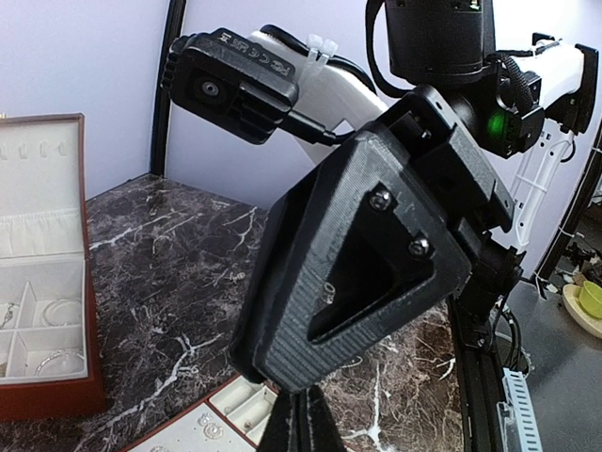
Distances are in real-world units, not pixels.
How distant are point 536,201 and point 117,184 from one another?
2.671 ft

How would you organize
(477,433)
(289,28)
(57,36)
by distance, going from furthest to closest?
(289,28)
(57,36)
(477,433)

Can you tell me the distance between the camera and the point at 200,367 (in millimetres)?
317

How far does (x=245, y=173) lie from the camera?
2.431ft

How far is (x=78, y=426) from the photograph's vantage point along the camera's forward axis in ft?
0.697

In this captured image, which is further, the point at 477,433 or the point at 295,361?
the point at 477,433

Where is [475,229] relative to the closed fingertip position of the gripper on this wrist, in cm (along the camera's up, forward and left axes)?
(5.3, 1.8, -6.7)

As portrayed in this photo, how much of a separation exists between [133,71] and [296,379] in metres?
0.730

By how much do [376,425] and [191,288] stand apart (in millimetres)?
292

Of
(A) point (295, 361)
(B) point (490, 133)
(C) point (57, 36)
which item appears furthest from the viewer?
(C) point (57, 36)

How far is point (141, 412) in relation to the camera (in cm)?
24.9

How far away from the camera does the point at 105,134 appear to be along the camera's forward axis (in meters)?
0.588

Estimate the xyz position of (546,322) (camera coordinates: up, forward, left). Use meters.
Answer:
(-0.193, 0.498, -0.515)

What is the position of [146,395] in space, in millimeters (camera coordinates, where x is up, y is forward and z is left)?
(-166, 266, 145)

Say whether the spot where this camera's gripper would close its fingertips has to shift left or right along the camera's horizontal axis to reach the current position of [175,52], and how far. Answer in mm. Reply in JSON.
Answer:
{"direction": "left", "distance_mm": 47}

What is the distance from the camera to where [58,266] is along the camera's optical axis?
1.025 feet

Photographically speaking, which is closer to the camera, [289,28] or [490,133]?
[490,133]

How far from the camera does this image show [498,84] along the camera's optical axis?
148mm

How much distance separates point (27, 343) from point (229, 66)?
345 mm

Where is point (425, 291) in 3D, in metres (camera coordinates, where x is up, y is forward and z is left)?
(-0.021, 0.099, -0.043)

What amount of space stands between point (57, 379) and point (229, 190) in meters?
0.615

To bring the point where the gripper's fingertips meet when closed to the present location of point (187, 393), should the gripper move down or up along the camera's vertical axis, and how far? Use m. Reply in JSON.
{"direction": "down", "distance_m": 0.112}

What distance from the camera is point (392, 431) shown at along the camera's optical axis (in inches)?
11.17

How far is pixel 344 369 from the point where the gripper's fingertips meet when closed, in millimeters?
291

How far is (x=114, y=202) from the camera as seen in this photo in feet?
1.899

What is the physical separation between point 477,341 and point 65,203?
0.596m

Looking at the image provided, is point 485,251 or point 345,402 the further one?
point 485,251
